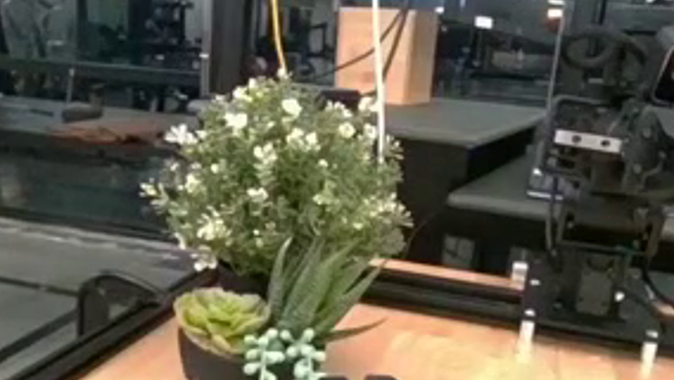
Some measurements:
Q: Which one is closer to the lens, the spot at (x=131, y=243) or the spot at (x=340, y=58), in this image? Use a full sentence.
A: The nearer to the camera, of the spot at (x=131, y=243) and the spot at (x=340, y=58), is the spot at (x=340, y=58).
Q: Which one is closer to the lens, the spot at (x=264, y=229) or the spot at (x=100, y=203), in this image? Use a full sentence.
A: The nearer to the camera, of the spot at (x=264, y=229) and the spot at (x=100, y=203), is the spot at (x=264, y=229).
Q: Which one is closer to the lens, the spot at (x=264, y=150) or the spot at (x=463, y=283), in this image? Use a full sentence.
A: The nearer to the camera, of the spot at (x=264, y=150) and the spot at (x=463, y=283), is the spot at (x=264, y=150).
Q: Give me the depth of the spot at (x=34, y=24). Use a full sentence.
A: The distance from the camera to the spot at (x=34, y=24) comes out to 3.73 metres.
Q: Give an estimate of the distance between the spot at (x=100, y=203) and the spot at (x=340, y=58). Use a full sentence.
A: The segment joining the spot at (x=100, y=203) and the spot at (x=340, y=58) has a length of 2.82 metres.
